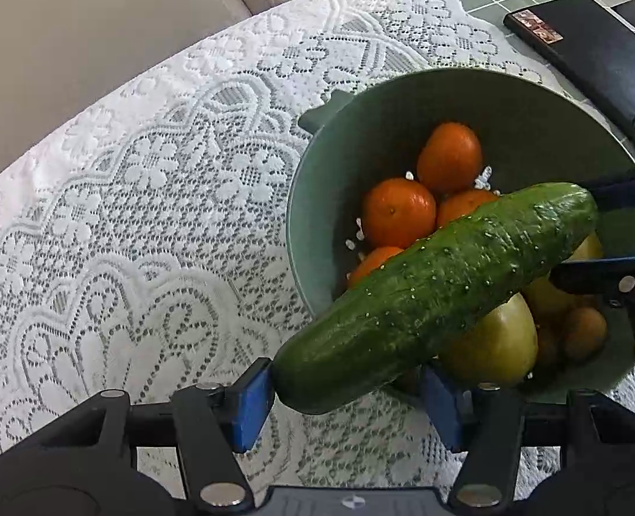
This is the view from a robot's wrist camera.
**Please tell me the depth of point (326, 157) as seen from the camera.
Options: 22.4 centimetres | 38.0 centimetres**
22.4 centimetres

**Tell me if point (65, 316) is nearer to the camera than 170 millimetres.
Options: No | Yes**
No

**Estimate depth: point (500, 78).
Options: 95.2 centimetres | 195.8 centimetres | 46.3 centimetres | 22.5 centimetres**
22.5 centimetres

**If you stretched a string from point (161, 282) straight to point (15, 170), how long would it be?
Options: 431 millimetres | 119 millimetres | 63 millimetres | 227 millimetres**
227 millimetres

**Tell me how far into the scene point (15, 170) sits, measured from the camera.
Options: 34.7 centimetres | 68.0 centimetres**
34.7 centimetres

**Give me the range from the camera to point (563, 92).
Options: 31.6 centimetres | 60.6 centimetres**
31.6 centimetres

